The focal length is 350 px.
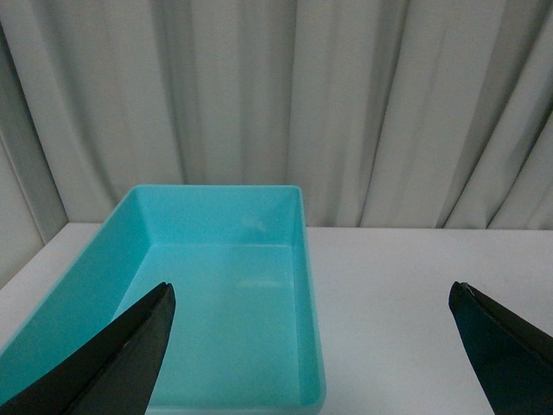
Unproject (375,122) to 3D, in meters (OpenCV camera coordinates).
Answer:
(0.139, -0.127, 0.483)

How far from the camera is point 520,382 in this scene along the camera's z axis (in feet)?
0.250

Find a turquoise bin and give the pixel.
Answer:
[86, 298]

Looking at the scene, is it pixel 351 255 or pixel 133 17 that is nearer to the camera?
pixel 133 17

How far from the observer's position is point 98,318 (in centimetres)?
37.7

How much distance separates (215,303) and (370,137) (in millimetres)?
313

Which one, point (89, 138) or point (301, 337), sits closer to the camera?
point (301, 337)

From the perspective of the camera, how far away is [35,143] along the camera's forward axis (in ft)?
1.650

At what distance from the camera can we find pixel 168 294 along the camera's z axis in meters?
0.096

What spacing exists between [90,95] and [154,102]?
0.094 m

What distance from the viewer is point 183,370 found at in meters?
0.351

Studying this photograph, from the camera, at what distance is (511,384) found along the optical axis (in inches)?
3.10

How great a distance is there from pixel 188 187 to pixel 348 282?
256 mm

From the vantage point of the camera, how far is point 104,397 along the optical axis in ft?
0.219

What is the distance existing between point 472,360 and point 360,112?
42.1cm

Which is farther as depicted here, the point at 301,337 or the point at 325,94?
the point at 325,94

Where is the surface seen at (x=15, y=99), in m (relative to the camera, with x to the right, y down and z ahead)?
(-0.352, -0.152, 0.462)

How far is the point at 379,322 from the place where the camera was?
41.3cm

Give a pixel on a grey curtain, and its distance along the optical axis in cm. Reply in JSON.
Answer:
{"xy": [346, 104], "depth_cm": 46.3}
